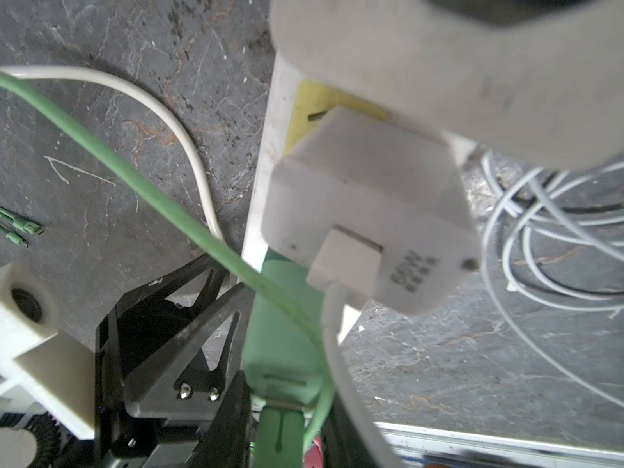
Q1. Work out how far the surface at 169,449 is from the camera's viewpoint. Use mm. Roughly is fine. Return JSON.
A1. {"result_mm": 133}

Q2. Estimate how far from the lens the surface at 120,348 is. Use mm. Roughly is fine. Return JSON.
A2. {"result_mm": 146}

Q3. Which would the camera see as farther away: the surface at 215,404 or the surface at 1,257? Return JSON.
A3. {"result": "surface at 1,257"}

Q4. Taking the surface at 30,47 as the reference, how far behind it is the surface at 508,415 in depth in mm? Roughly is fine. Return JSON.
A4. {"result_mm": 67}

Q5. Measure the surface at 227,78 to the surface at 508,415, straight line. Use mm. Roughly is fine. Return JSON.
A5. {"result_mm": 292}

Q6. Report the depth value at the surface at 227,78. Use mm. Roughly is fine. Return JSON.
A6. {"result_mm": 131}

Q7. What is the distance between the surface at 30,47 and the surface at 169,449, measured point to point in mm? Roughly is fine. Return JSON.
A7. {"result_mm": 238}

